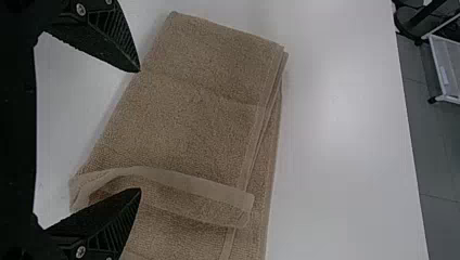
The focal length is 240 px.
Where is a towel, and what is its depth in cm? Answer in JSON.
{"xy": [186, 146], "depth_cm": 26.9}
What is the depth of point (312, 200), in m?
0.29
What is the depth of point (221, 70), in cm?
31.9
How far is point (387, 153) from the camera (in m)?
0.34
